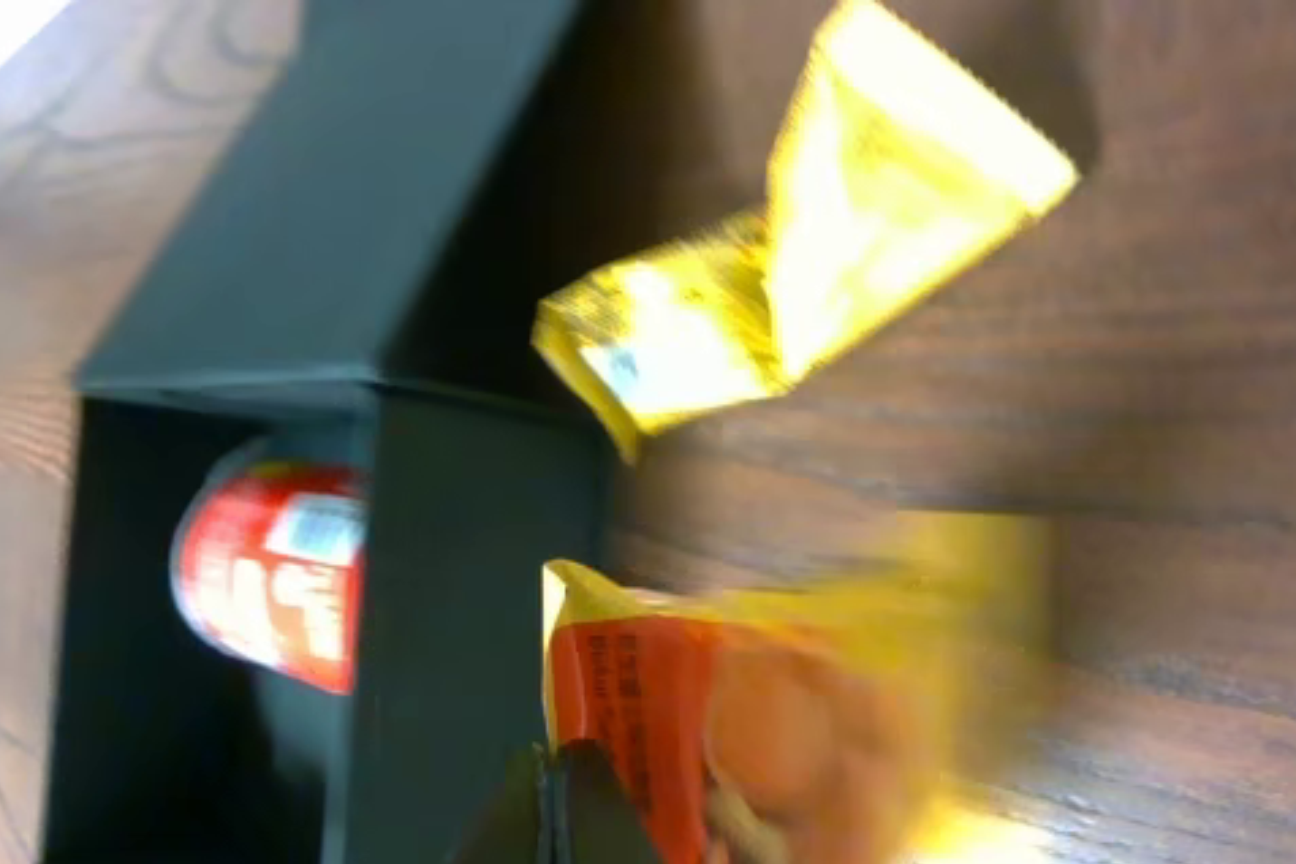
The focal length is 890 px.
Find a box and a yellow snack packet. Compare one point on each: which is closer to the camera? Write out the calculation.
Box: pixel (267, 802), depth ~ 35.9 cm
Yellow snack packet: pixel (914, 172), depth ~ 16.5 cm
Compare the depths: 16.5 < 35.9
Answer: yellow snack packet
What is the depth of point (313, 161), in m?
0.28
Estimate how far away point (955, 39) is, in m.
0.19
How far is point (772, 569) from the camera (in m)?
0.21
